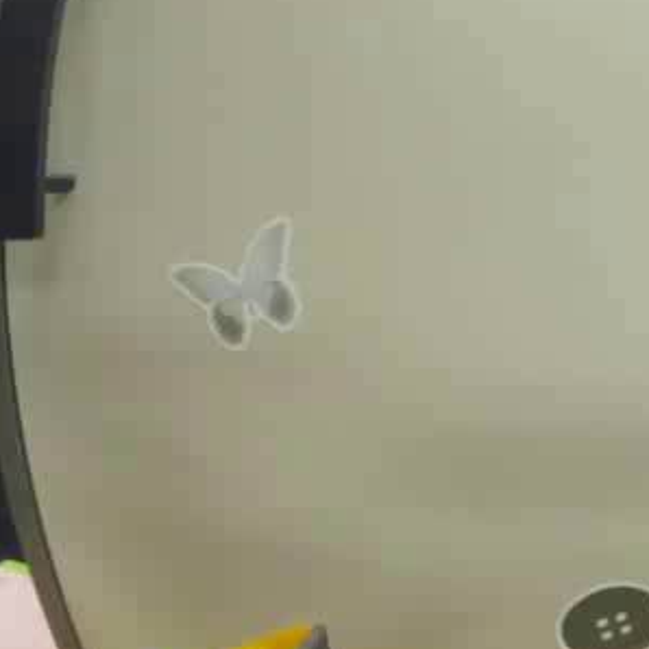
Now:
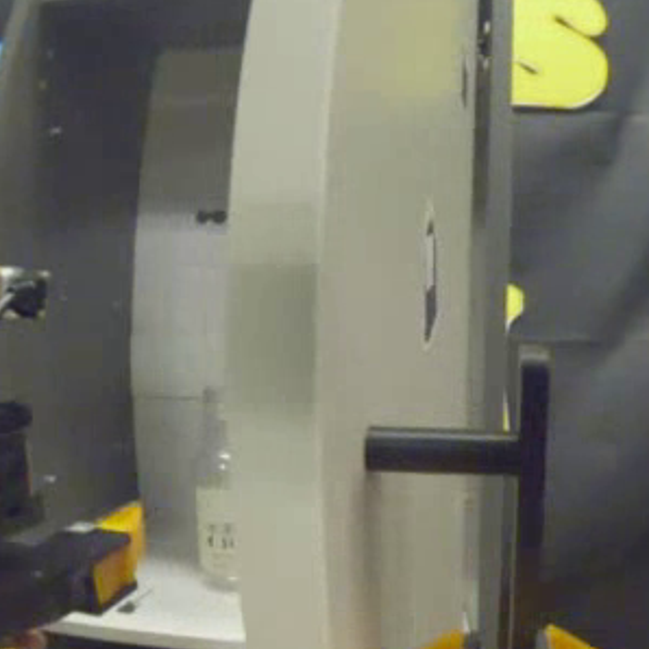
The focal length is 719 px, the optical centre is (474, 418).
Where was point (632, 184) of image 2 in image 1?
out of view
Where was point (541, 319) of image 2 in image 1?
out of view
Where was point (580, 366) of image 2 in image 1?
out of view
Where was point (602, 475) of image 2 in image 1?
out of view
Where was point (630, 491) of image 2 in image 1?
out of view
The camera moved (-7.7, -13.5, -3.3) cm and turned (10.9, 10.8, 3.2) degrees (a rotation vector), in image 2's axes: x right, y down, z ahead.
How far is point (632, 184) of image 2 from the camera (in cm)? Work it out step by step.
Match in image 1: out of view, so can't triangulate
Estimated depth ≈ 104.8 cm
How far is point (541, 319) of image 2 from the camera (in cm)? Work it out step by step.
Match in image 1: out of view, so can't triangulate
Estimated depth ≈ 104.8 cm
